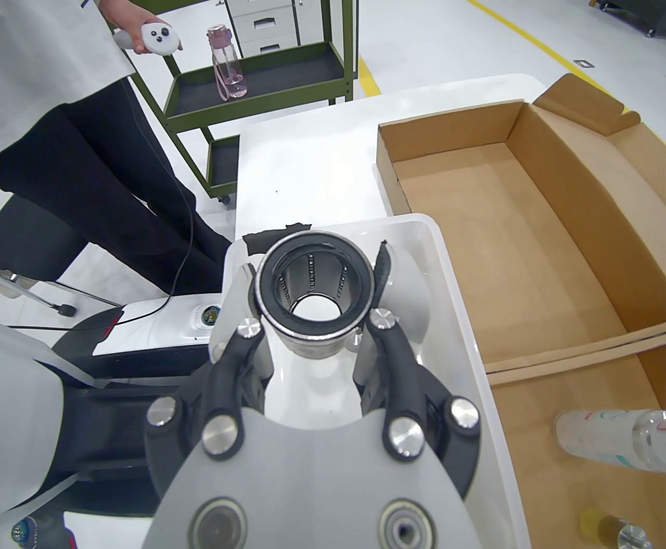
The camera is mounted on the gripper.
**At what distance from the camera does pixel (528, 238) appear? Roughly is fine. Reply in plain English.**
11 inches from the camera.

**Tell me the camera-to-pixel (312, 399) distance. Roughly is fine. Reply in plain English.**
I'd say 10 inches.

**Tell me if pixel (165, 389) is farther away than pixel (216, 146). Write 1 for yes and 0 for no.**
0

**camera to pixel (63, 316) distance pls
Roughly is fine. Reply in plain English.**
Approximately 42 inches.

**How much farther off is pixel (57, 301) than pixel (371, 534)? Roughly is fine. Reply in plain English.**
41 inches, approximately.

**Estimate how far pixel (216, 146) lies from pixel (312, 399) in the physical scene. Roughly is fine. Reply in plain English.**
I'd say 52 inches.

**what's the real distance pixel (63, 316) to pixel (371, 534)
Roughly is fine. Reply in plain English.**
Best guess: 62 inches.

